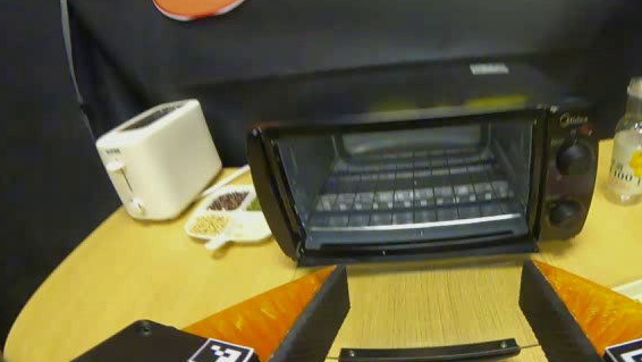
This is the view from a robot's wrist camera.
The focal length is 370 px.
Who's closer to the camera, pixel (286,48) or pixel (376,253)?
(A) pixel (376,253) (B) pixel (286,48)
A
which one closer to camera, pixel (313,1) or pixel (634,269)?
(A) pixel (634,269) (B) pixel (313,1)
A
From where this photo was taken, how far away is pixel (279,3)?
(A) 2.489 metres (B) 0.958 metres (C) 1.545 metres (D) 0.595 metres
D
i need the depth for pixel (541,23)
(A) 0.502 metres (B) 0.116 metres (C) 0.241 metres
A
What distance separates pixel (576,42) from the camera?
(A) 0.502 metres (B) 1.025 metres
A
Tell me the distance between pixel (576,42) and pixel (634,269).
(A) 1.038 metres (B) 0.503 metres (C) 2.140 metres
B
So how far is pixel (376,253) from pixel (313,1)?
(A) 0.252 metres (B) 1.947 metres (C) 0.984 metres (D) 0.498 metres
D
